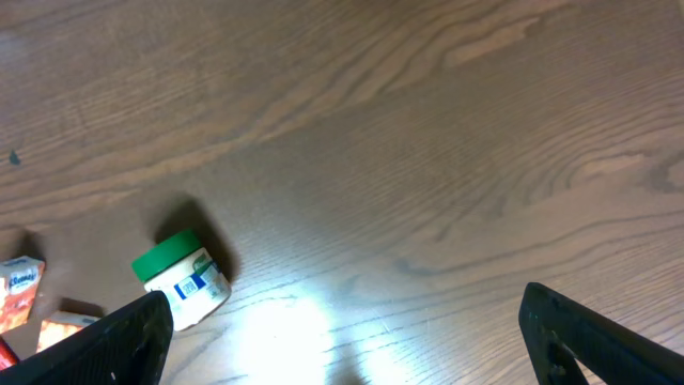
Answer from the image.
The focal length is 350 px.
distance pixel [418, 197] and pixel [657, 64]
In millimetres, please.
314 millimetres

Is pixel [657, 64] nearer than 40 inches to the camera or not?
yes

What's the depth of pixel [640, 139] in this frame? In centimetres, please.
40.0 centimetres

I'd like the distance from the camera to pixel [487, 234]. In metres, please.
0.401 metres

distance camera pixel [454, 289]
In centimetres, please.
40.4 centimetres

